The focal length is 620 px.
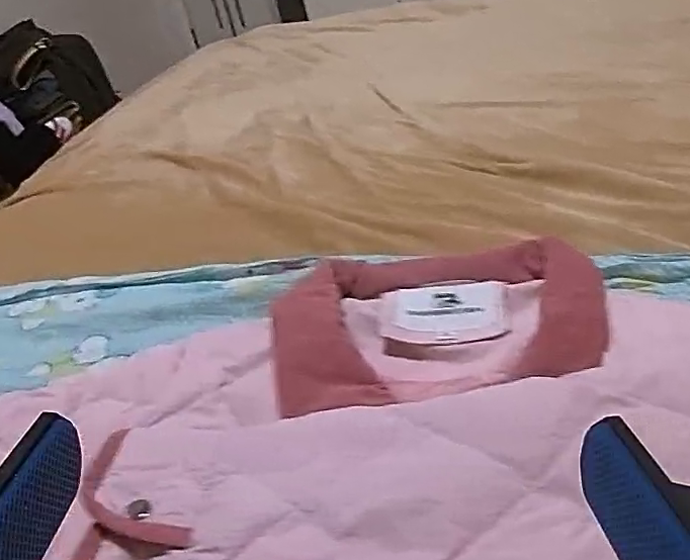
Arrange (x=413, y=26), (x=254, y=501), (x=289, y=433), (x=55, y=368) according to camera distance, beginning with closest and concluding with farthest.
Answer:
1. (x=254, y=501)
2. (x=289, y=433)
3. (x=55, y=368)
4. (x=413, y=26)

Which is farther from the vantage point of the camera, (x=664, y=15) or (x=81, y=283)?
(x=664, y=15)

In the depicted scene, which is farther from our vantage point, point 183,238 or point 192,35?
point 192,35

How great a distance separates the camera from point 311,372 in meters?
0.398

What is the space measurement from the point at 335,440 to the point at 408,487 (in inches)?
2.31

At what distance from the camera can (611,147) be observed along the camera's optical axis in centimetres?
63.7

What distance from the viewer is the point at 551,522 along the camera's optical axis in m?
0.253

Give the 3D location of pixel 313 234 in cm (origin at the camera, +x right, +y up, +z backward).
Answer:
(-3.1, 4.5, -60.5)

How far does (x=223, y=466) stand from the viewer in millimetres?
334

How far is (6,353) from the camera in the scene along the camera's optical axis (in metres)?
0.550

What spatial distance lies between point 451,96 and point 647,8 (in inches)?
24.34

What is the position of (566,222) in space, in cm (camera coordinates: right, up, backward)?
(19.7, 5.0, -52.9)

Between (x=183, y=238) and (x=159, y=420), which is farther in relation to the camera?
(x=183, y=238)

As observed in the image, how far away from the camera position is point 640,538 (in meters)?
0.088

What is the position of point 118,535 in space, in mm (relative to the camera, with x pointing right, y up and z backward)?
(-123, -141, -305)

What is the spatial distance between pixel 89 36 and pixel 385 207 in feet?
8.345

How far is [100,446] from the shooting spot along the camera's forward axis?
15.05 inches

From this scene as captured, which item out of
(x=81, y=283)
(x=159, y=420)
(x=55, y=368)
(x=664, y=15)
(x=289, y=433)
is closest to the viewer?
(x=289, y=433)

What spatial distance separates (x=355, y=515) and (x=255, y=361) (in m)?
0.168

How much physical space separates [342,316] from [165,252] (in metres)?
0.298

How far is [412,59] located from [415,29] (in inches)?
9.22

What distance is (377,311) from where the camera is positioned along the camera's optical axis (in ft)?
1.482

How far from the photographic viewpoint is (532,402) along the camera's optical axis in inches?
12.18
